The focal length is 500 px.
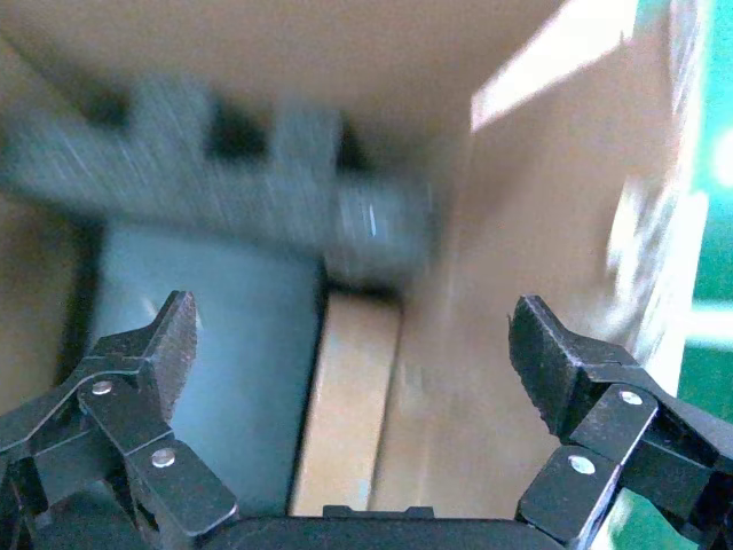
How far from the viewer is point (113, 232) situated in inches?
12.33

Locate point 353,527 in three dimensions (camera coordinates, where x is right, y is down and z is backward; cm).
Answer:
(-0.2, 3.5, -6.9)

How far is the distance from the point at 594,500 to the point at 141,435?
0.241 feet

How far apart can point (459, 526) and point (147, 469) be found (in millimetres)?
48

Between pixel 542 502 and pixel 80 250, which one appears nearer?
pixel 542 502

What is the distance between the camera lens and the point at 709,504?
0.314ft

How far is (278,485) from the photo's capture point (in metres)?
0.338

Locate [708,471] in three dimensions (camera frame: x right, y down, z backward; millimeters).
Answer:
(60, 35, -92)

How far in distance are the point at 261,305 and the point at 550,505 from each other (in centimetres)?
27.7

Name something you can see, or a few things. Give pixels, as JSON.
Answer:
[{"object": "cardboard box", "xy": [346, 414]}]

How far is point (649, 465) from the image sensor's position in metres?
0.099

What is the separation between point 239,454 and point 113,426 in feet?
0.888

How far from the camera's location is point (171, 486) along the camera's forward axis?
0.240ft

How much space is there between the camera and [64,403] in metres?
0.093

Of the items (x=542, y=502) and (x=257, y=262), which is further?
(x=257, y=262)

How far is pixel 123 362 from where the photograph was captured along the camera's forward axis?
10.5cm

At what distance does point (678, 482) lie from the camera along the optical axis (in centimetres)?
9.7
